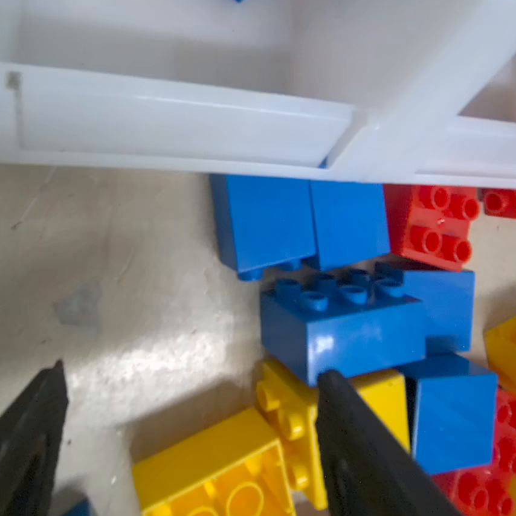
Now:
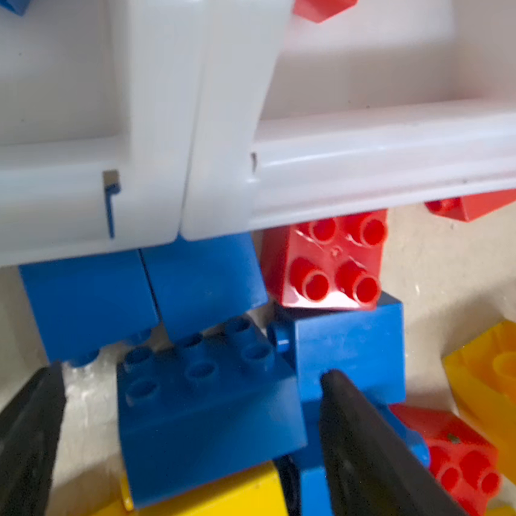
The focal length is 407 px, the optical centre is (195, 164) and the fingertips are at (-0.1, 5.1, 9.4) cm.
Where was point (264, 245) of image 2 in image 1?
[393, 203]
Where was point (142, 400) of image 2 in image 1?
[316, 303]
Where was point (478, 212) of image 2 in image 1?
out of view
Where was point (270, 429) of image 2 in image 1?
[402, 341]
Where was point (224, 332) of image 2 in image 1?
[349, 273]
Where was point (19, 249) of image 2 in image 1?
[250, 161]
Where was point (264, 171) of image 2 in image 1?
[445, 133]
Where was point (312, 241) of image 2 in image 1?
[429, 207]
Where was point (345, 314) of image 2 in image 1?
[439, 272]
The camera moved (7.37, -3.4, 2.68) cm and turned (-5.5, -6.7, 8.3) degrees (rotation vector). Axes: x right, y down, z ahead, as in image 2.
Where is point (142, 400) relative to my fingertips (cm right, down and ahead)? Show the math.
In image 1: (316, 303)
Lens distortion: small
Without the rotation = (316, 303) rotated by (5.5, 6.7, -8.3) degrees = (383, 243)
Disparity in x = 383 − 142 = 241 px
Pixels from centre = 383 − 195 = 188 px
Depth = (focal length × move right − pixels from centre × move ahead) ÷ disparity = (407 × 7.37 − 188 × 2.68) ÷ 241 = (2999.59 − 503.84) ÷ 241 = 2495.75 ÷ 241 = 10.4 cm
Right of the camera ≈ -1.3 cm
Down from the camera ≈ 5.6 cm
Offset = (right, down, depth) − fingertips = (-1.3, 5.6, 10.4) − (-0.1, 5.1, 9.4) = (-1.2, 0.5, 1.0) cm
Between the fingers? maybe
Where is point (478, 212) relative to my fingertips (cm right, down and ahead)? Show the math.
In image 1: out of view, so can't triangulate
Depth by eye ≈ 13.7 cm
Right of the camera = (x − centre x) × depth ÷ focal length = (478 − 195) × 13.7 ÷ 407 = 9.5 cm
Down from the camera = (y − centre y) × depth ÷ focal length = (212 − 164) × 13.7 ÷ 407 = 1.6 cm
Offset = (right, down, depth) − fingertips = (9.5, 1.6, 13.7) − (-0.1, 5.1, 9.4) = (9.6, -3.5, 4.3) cm
Between the fingers? no
